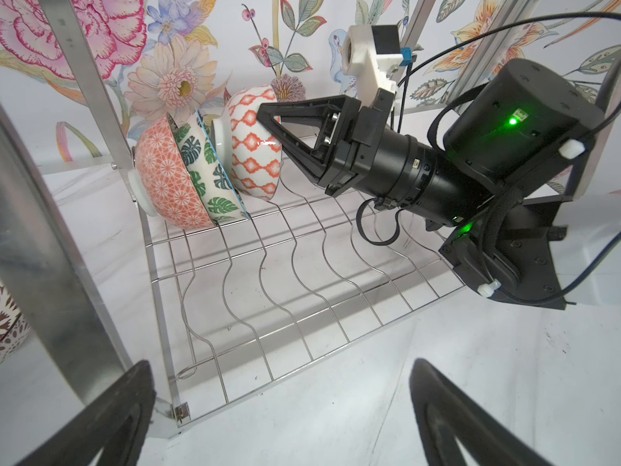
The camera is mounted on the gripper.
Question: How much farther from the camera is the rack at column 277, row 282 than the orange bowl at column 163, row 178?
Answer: 9.7 centimeters

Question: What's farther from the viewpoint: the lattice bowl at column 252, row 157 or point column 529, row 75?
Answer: the lattice bowl at column 252, row 157

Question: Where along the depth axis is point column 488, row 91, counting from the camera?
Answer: 19.0 centimeters

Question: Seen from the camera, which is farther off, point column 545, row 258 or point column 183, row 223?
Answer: point column 183, row 223

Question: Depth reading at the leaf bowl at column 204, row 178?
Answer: 22.6 centimeters

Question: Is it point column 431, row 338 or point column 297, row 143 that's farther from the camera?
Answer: point column 431, row 338

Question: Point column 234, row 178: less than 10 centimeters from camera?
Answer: no

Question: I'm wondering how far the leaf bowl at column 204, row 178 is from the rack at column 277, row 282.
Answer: 14.1 centimeters

